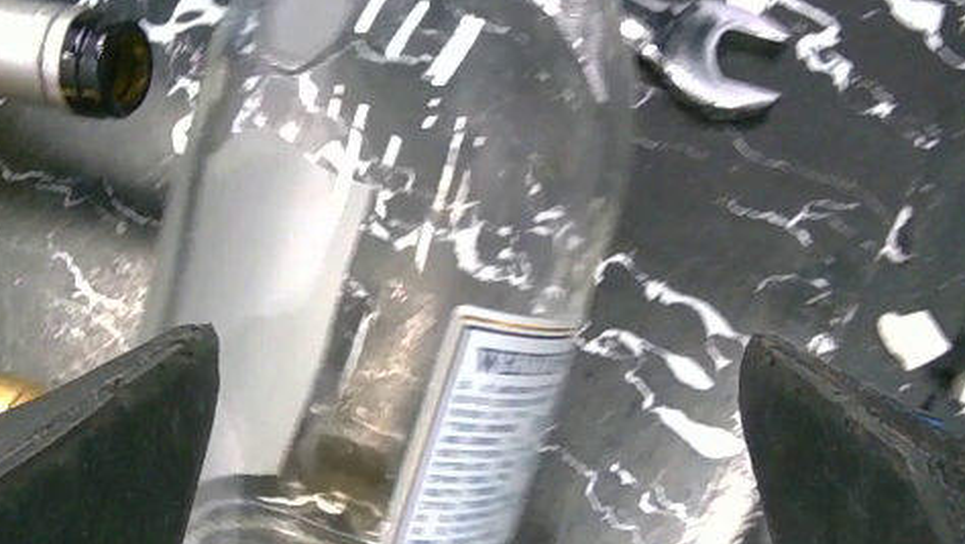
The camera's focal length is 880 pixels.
How far forward must the end effector still travel before its fingertips draw even with the wrench seen at (668, 29)? In m, please.

0.170 m or so.

Which way is the wrench seen at (668, 29) from the fingertips, left or right, and how far? In m, please.

Maybe 0.064 m to the right.

